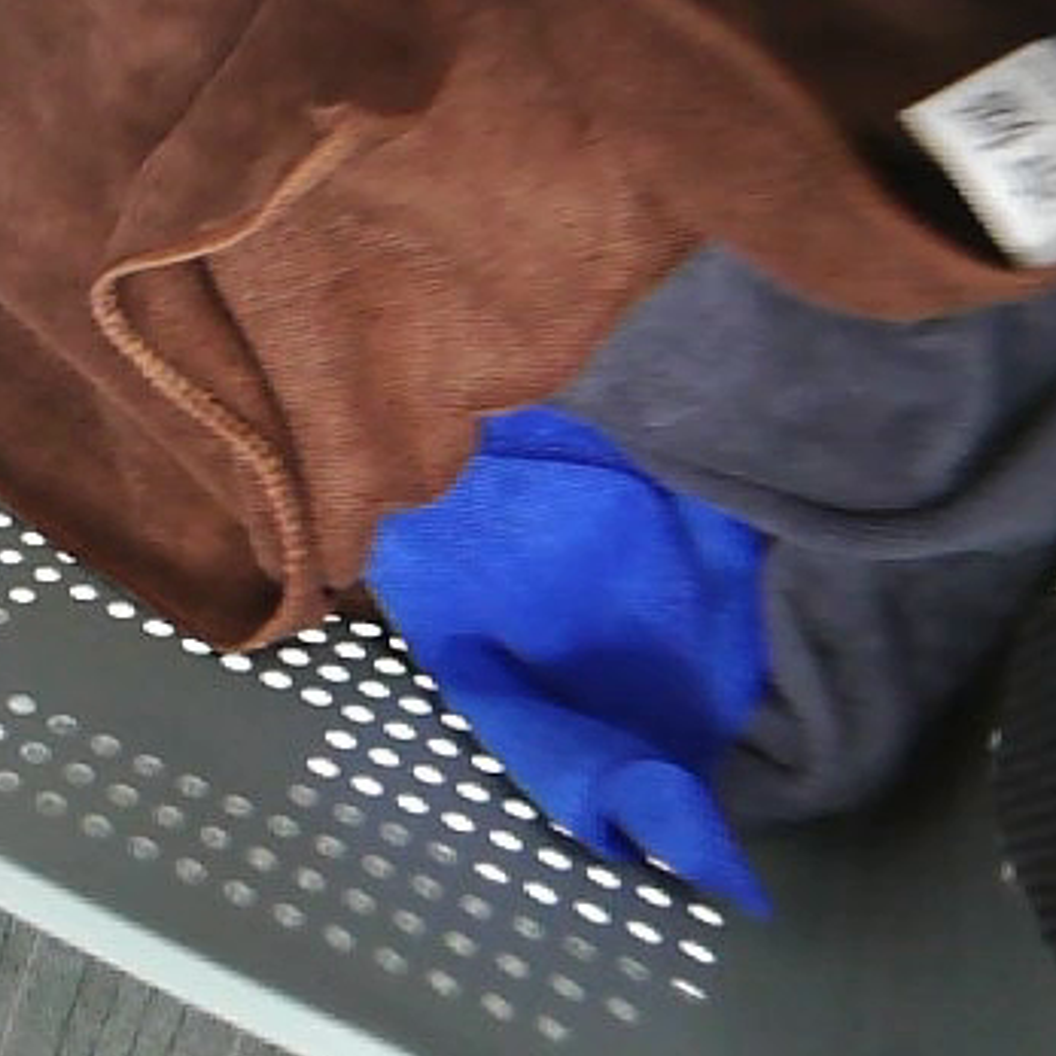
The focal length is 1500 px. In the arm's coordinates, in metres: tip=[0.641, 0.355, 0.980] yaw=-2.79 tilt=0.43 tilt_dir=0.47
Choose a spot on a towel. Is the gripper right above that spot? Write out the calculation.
Towel: pixel (351, 65)
Spot straight below the gripper: (787, 180)
Error right in the picture ≈ -0.082 m
Error up in the picture ≈ 0.011 m
Picture right, in the arm's axes = (cos(yaw), sin(yaw)) = (cos(-2.79), sin(-2.79)) = (-0.939, -0.344)
Picture up, in the arm's axes = (-sin(yaw), cos(yaw)) = (0.344, -0.939)
Move = error right × picture right + error up × picture up = -0.082 × (-0.939, -0.344) + 0.011 × (0.344, -0.939) = (0.081, 0.018) m
New position = tip + move = (0.641, 0.355) + (0.081, 0.018) = (0.722, 0.373) m
Length of the move = √(0.081² + 0.018²) = 0.083 m
Lined up (within 0.02 m)? 0.083 ≥ 0.02, so no
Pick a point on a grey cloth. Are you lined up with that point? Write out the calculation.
Grey cloth: pixel (896, 461)
Spot straight below the gripper: (787, 180)
Error right in the picture ≈ 0.024 m
Error up in the picture ≈ -0.054 m
Picture right, in the arm's axes = (cos(yaw), sin(yaw)) = (cos(-2.79), sin(-2.79)) = (-0.939, -0.344)
Picture up, in the arm's axes = (-sin(yaw), cos(yaw)) = (0.344, -0.939)
Move = error right × picture right + error up × picture up = 0.024 × (-0.939, -0.344) + (-0.054) × (0.344, -0.939) = (-0.041, 0.042) m
New position = tip + move = (0.641, 0.355) + (-0.041, 0.042) = (0.600, 0.397) m
Length of the move = √((-0.041)² + 0.042²) = 0.059 m
Lined up (within 0.02 m)? 0.059 ≥ 0.02, so no
